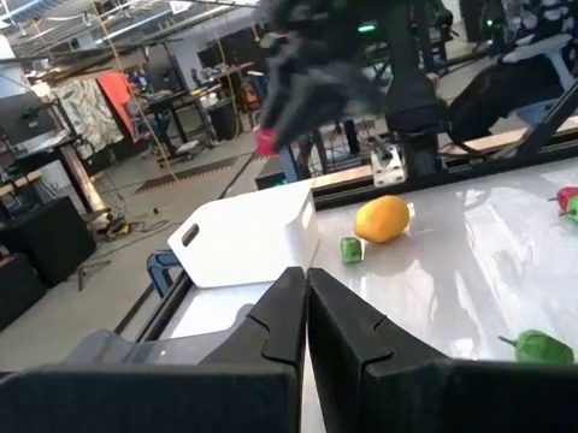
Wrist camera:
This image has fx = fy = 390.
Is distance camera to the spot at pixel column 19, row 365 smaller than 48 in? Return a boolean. false
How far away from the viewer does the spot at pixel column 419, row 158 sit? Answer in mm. 623 mm, roughly.
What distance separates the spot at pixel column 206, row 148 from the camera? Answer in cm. I'd estimate 537.9 cm.
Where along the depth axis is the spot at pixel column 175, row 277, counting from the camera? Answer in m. The spot at pixel column 175, row 277 sits about 0.641 m away.
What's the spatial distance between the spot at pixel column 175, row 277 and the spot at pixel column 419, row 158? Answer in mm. The distance is about 440 mm.
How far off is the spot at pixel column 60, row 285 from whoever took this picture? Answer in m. 3.042 m from the camera.
